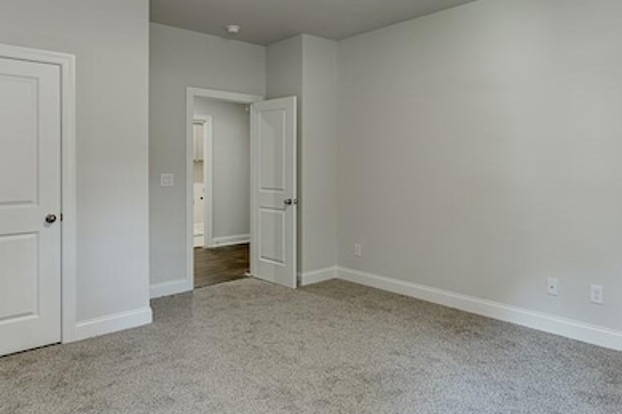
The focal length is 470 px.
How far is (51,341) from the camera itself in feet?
11.7

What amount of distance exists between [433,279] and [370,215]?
0.96 meters

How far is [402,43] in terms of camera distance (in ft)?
14.5

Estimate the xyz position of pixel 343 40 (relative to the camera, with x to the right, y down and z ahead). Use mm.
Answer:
(374, -1875, 5055)

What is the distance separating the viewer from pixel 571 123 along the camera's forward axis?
3278 mm

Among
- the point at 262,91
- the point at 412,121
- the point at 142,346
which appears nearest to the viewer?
the point at 142,346

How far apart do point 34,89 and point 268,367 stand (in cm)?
247

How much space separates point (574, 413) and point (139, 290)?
124 inches

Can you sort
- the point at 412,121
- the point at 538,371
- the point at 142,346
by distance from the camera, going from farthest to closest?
the point at 412,121
the point at 142,346
the point at 538,371

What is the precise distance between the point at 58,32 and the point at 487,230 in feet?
12.0

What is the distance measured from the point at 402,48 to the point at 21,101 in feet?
10.5

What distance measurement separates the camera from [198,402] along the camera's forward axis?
2.69 metres

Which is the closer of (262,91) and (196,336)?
(196,336)

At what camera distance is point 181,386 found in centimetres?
288

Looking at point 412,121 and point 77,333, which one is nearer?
point 77,333

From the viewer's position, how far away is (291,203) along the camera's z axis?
196 inches

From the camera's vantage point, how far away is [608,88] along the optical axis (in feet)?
10.0

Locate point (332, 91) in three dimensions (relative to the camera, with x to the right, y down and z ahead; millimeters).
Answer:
(254, -1319, 5169)

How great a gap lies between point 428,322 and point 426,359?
28.9 inches

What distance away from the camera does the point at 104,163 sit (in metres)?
3.69

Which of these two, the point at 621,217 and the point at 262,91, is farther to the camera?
the point at 262,91

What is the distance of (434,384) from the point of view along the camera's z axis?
2.78 m

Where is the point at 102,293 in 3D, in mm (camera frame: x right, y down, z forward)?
(-1578, 645, 3786)
